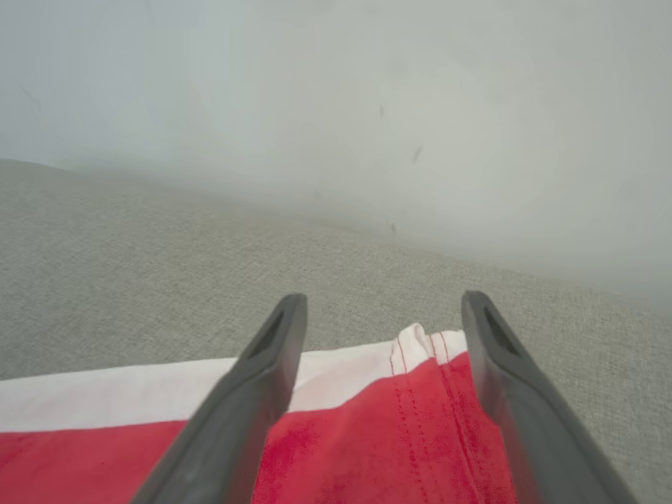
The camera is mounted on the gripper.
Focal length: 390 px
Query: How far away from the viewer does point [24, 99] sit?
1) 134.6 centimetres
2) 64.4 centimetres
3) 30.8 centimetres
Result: 2)
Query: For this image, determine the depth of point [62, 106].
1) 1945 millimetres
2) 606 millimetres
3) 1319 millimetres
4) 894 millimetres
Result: 2)
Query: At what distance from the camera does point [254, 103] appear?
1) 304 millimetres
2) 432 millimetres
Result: 2)
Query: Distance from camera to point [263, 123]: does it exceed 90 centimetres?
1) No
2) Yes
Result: 1)
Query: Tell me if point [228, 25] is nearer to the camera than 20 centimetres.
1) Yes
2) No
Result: 2)
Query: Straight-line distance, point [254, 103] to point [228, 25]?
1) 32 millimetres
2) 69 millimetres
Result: 2)
